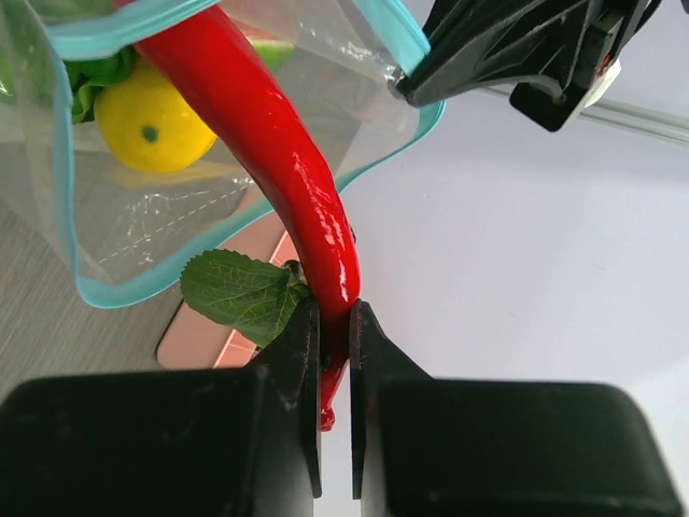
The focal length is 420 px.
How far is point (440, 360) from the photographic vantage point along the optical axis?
0.656m

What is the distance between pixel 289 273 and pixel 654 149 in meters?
0.783

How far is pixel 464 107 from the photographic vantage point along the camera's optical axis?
2.568 ft

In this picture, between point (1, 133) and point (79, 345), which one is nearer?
point (1, 133)

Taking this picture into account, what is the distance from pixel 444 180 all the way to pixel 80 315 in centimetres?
58.7

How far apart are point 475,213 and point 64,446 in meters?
0.733

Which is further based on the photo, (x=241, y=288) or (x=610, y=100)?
(x=610, y=100)

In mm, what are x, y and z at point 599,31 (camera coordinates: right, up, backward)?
(112, 100, -185)

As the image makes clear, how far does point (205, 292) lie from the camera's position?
0.144 metres

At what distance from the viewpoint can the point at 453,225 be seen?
71.7 cm

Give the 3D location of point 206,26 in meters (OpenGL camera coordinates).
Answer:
(-0.037, 0.062, -0.111)

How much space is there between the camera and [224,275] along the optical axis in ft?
0.469

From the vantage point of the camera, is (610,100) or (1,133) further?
(610,100)

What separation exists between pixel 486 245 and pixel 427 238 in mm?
96

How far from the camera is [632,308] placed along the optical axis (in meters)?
0.627

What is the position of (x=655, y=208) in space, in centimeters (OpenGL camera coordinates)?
(49.1, 7.9, -66.3)

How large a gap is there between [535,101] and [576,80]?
0.048 meters

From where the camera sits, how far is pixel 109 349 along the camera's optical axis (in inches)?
16.42

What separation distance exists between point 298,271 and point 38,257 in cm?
27.3

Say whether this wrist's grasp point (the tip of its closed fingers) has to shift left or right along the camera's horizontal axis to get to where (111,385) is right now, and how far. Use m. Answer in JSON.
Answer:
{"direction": "left", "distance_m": 0.016}

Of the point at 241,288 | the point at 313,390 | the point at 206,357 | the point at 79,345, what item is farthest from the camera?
the point at 206,357

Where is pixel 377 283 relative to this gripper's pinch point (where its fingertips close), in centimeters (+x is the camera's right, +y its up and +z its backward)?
(5.5, -2.5, -56.4)

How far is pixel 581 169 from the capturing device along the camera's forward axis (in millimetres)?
704

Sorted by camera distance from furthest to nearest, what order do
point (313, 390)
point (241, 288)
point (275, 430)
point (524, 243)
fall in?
point (524, 243), point (241, 288), point (313, 390), point (275, 430)

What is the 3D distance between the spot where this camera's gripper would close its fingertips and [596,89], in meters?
0.211

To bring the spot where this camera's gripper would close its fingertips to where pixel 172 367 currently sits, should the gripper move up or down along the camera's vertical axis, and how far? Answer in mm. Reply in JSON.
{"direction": "down", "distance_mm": 105}

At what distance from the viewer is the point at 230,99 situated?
0.117 metres
